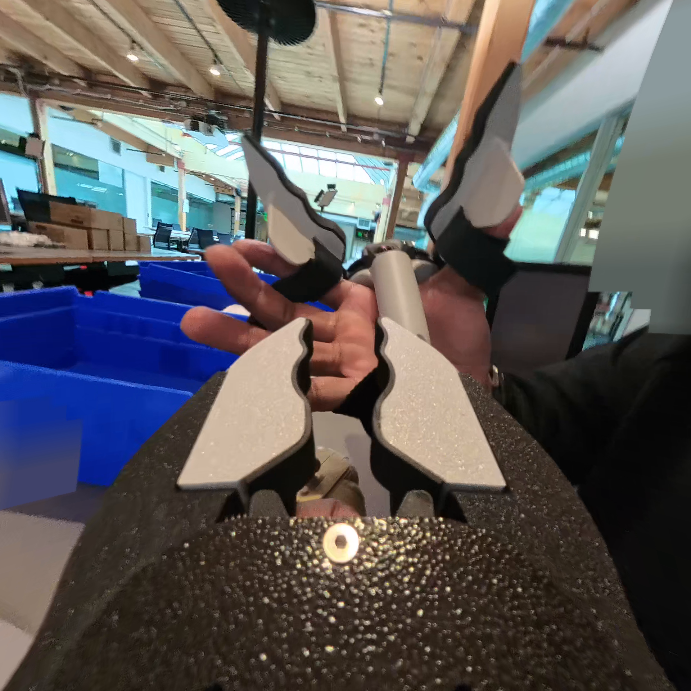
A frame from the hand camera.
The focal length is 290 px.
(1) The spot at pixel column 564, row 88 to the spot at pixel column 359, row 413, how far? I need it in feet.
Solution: 13.8
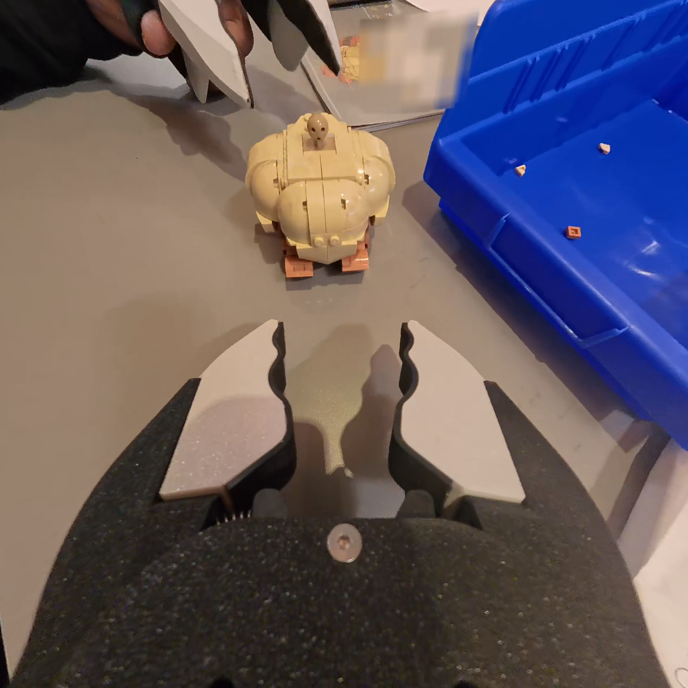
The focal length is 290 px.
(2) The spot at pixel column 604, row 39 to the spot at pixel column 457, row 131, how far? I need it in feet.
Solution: 0.4
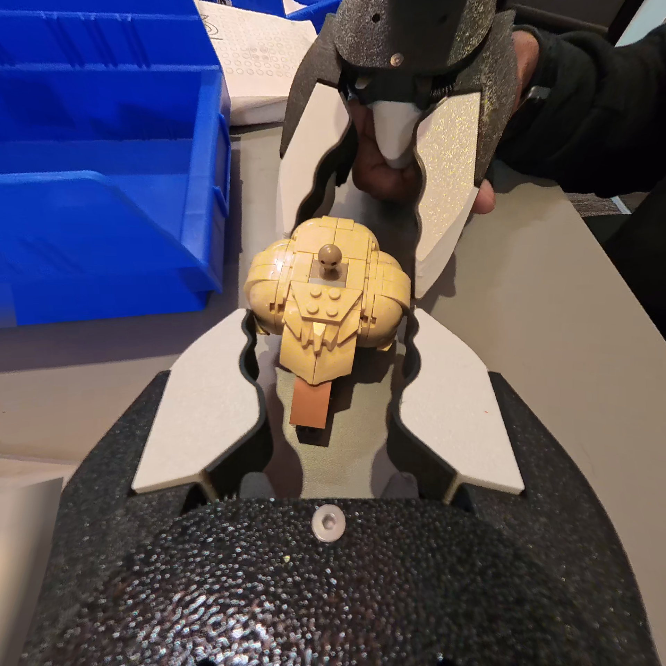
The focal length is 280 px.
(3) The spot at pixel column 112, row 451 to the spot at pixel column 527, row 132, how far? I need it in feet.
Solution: 1.1
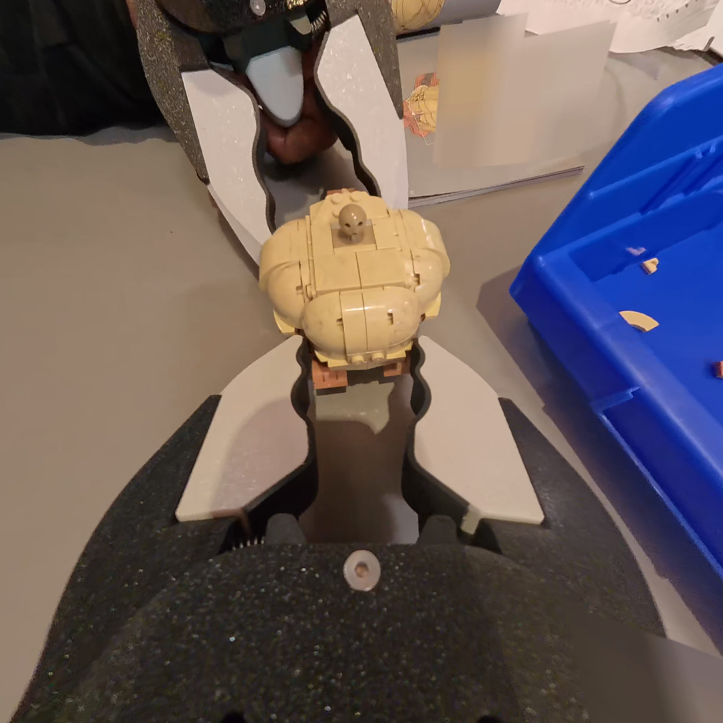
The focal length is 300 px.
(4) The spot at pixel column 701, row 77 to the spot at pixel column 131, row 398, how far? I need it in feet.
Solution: 0.8
